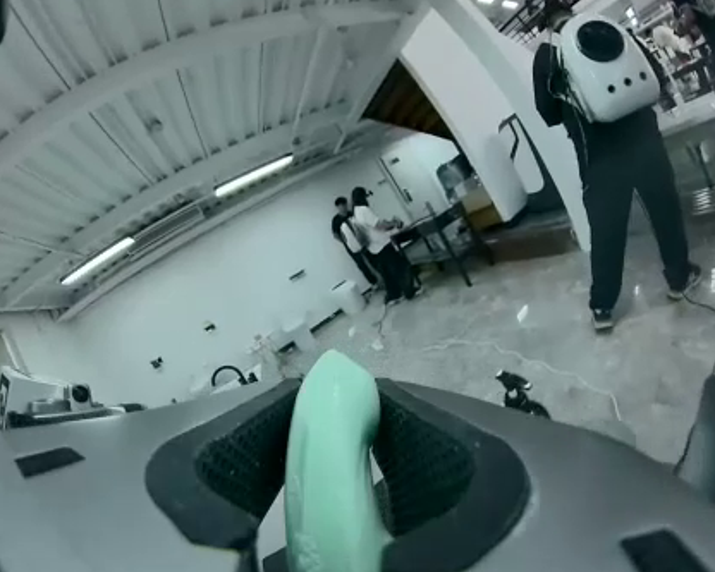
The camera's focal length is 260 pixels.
Query: Can you tell if the spot at <122, 303> is more than 100 centimetres away from the camera? True or false?
Result: true
Query: The spot at <138, 275>: more than 190 centimetres from the lens or not? True or false?
Result: true
Query: Distance from camera to the spot at <547, 340>: does it exceed 90 centimetres? True or false?
Result: true
Query: Range to the spot at <403, 253>? Round it. Write numbers in words.
Result: three hundred forty-eight centimetres
Query: Based on this photo, what's the distance between the spot at <547, 340> and the spot at <138, 275>? Round it. Write numbers in words.
Result: five hundred nineteen centimetres
Query: the spot at <485, 115> vs the spot at <427, 184>, which is further away
Result: the spot at <427, 184>
